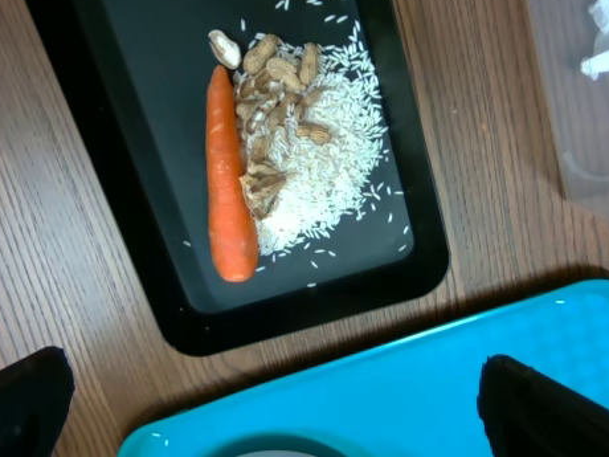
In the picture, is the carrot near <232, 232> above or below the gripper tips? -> above
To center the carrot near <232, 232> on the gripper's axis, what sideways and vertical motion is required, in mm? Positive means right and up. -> (-28, -53)
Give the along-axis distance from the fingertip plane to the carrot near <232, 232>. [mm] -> 166
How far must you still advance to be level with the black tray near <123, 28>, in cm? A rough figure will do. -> 22
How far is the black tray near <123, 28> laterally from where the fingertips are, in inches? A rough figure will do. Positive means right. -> -4
